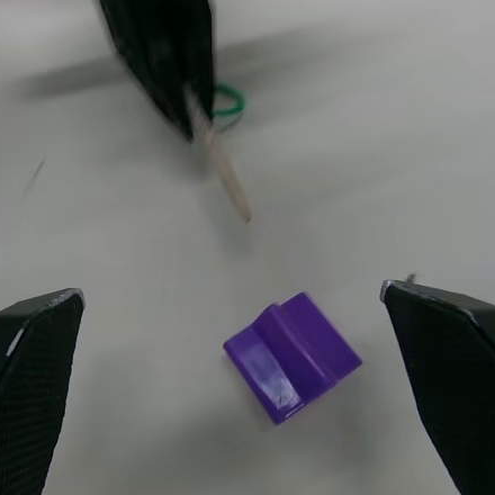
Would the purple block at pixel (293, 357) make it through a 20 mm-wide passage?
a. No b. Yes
a
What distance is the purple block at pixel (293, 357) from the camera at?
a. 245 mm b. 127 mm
b
